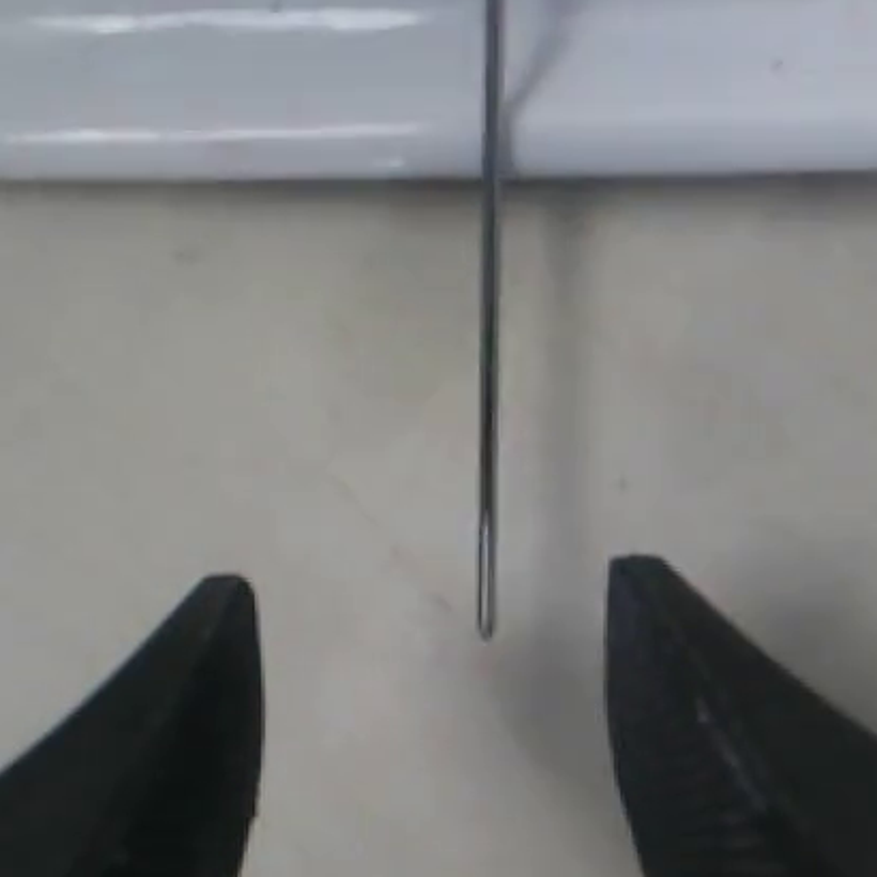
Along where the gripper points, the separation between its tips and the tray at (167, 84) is 45mm.
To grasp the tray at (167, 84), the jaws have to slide left.
